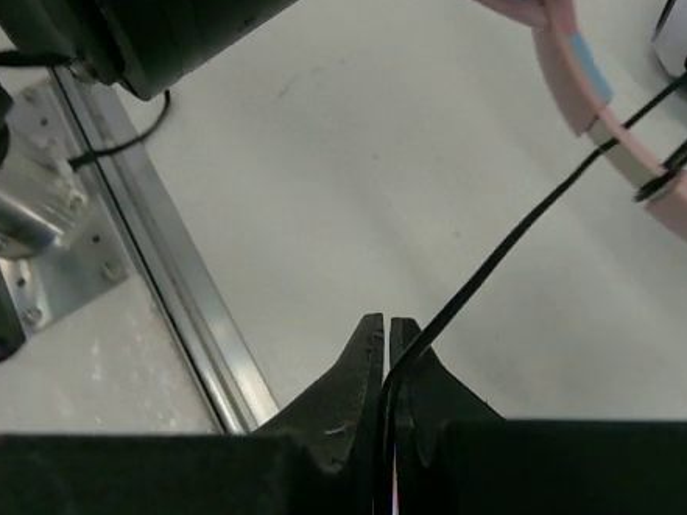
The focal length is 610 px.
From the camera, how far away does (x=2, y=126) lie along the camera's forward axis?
38.0 centimetres

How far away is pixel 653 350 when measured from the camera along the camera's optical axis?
37.4 cm

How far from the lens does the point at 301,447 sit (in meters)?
0.04

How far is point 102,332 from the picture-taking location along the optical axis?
1.429ft

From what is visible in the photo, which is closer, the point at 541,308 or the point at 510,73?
the point at 541,308

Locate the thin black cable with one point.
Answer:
[538,212]

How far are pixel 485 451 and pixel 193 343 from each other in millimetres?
410

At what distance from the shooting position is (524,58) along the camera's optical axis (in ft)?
1.49

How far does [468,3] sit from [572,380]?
30.2 centimetres

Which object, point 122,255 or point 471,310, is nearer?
point 471,310

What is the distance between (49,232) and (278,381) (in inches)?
7.87

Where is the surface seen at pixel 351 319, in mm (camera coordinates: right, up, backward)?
(6, -41, -414)

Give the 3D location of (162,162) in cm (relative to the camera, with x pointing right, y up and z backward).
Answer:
(-13.8, 7.3, -47.8)

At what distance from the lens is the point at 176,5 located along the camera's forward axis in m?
0.09

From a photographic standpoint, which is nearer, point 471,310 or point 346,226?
point 471,310

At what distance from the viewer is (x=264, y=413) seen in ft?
1.33

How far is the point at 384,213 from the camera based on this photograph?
434 millimetres

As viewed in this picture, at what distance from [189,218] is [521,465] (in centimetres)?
44.5
